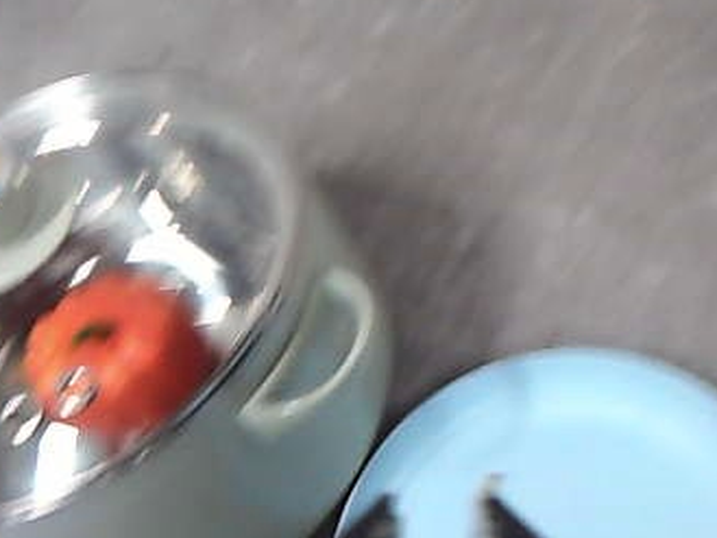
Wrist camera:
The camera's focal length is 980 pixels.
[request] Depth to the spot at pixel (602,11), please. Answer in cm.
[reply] 62.1 centimeters
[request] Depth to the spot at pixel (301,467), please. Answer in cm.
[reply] 41.4 centimeters
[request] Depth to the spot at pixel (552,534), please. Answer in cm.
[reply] 42.5 centimeters
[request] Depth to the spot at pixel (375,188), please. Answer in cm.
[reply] 59.6 centimeters
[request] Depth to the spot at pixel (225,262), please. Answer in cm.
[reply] 53.4 centimeters
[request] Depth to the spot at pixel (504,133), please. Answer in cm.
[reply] 58.7 centimeters
